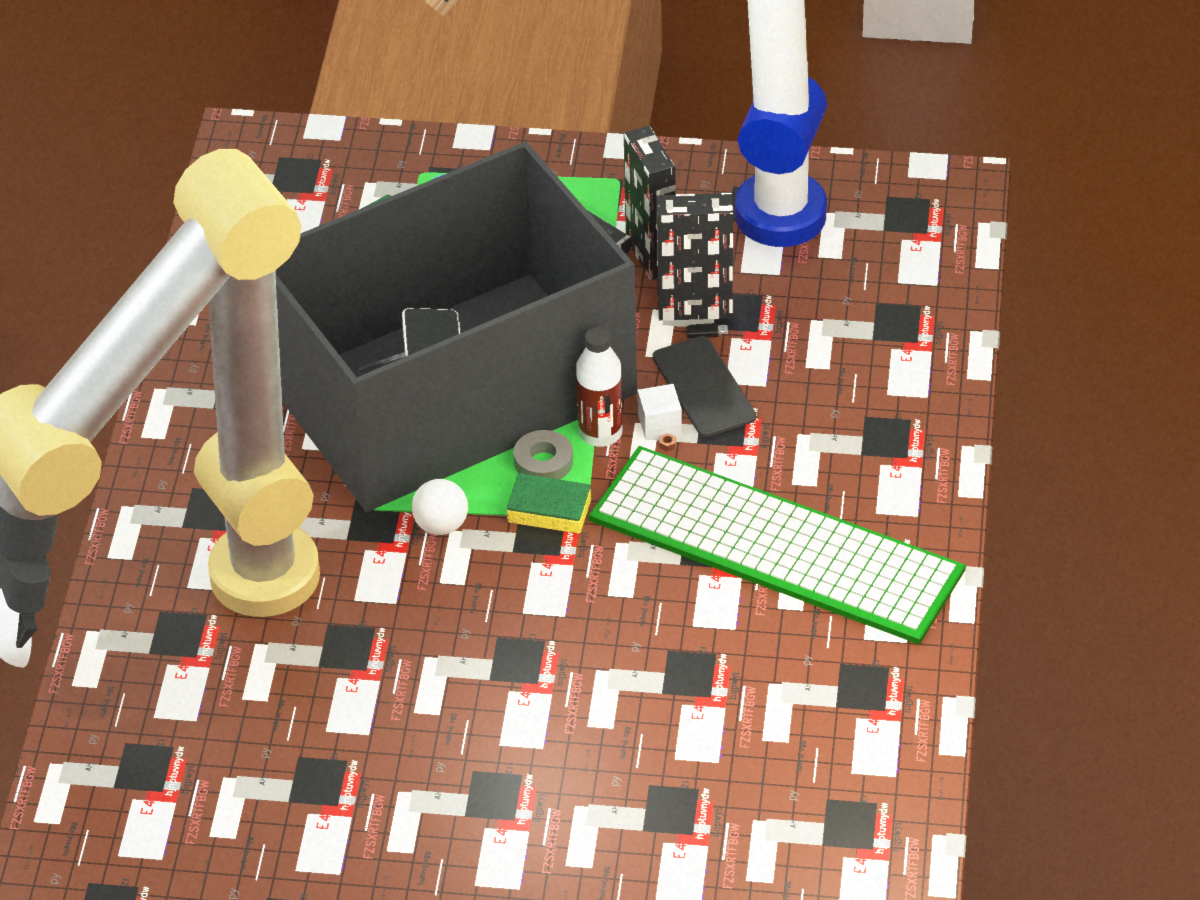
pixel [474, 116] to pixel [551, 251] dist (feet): 3.5
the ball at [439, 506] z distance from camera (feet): 14.9
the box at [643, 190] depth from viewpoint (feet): 15.7
